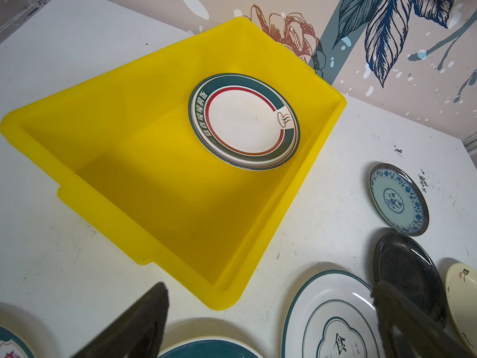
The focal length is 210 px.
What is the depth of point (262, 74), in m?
0.432
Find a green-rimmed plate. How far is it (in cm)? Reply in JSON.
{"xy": [243, 118], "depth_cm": 37.9}
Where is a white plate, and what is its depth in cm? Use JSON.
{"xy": [330, 325], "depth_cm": 28.2}
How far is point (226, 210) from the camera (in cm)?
30.7
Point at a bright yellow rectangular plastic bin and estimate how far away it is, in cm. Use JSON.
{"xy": [191, 213], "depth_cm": 28.6}
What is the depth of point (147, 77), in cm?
27.2
